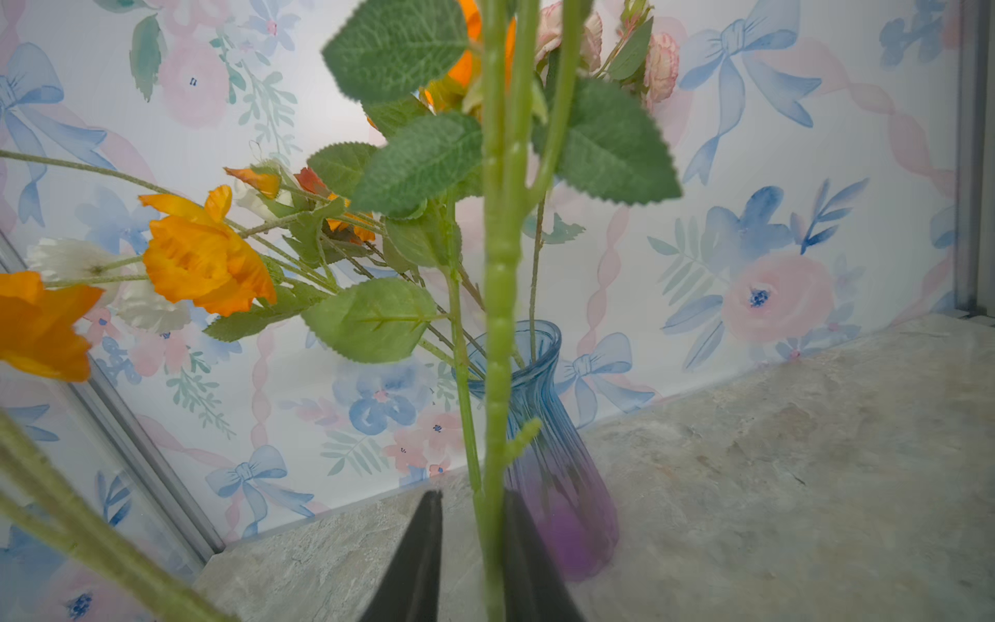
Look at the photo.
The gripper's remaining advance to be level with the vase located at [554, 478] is 6.3 in.
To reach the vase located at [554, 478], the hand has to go right.
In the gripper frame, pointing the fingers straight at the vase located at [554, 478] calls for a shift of 3.1 in right and 7.3 in down.
